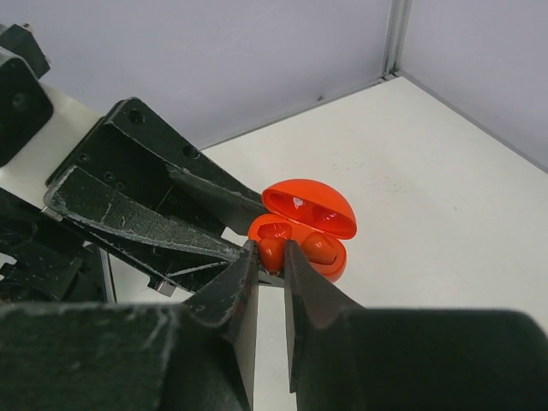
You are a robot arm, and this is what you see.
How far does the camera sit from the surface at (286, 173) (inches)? 23.8 in
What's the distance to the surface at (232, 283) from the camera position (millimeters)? 94 mm
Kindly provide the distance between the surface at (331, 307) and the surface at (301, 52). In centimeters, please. 72.8 cm
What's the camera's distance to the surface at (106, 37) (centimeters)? 53.8 cm
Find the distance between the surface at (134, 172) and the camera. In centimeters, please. 18.5 cm
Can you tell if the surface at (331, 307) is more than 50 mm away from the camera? yep
